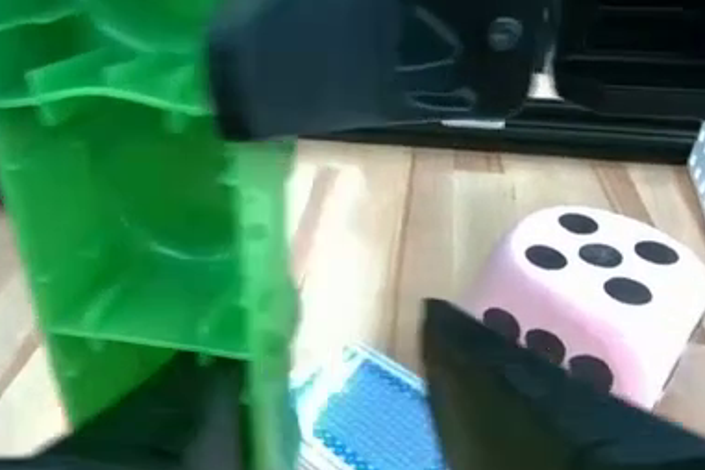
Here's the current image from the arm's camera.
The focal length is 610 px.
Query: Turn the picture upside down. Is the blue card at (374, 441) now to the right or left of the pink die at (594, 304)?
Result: Right.
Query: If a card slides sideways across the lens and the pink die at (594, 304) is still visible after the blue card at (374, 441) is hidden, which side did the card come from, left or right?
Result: Left.
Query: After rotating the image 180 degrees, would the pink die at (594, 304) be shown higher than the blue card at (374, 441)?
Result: No.
